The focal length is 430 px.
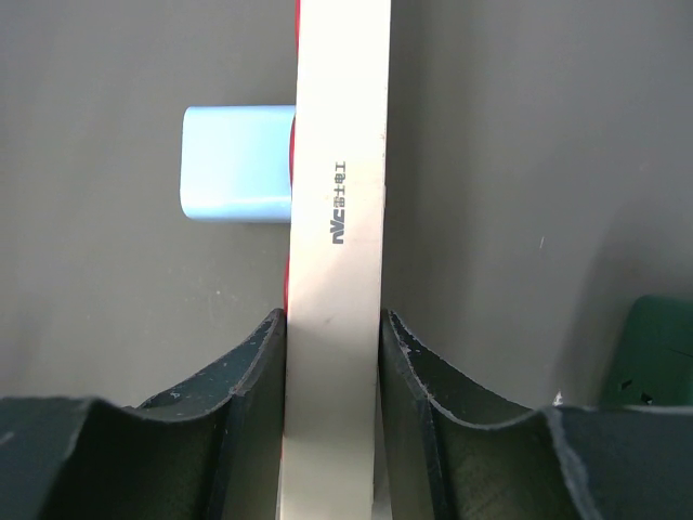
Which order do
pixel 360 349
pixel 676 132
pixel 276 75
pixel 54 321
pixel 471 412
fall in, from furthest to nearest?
pixel 54 321, pixel 276 75, pixel 676 132, pixel 360 349, pixel 471 412

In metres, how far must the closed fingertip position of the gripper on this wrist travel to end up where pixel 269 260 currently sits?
0.051

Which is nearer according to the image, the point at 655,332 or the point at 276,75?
the point at 655,332

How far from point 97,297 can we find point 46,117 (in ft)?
0.325

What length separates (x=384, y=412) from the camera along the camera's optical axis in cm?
12.7

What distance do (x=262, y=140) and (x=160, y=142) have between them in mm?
81

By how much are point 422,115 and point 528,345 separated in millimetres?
98

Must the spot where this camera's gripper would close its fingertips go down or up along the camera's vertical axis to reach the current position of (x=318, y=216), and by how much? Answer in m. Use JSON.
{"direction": "up", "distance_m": 0.034}

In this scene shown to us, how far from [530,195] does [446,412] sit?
0.118 m

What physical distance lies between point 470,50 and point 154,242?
161 millimetres

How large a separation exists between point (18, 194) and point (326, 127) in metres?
0.191

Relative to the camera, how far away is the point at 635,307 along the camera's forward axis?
0.483 ft

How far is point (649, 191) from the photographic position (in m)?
0.149

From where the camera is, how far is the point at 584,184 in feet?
0.508

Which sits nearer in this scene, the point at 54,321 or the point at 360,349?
the point at 360,349

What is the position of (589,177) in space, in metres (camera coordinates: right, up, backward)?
(0.089, 0.032, -0.154)

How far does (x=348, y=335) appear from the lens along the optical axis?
12.6 centimetres

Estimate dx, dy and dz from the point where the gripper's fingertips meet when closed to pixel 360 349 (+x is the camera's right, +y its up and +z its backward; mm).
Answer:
(8, -5, 24)

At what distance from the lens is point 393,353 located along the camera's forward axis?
0.109 m

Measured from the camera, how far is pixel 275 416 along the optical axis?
10.9cm

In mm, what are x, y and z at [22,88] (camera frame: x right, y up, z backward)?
(-172, 93, -222)

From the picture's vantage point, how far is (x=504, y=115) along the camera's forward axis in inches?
6.39

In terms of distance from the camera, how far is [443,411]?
67mm

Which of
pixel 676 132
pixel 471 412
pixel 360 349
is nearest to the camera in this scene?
pixel 471 412

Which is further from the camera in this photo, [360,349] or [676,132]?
[676,132]

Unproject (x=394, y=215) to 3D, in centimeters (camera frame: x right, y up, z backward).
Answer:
(1.9, 2.0, -17.2)

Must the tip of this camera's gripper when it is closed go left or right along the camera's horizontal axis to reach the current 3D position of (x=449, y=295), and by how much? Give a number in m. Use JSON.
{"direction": "right", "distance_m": 0.044}
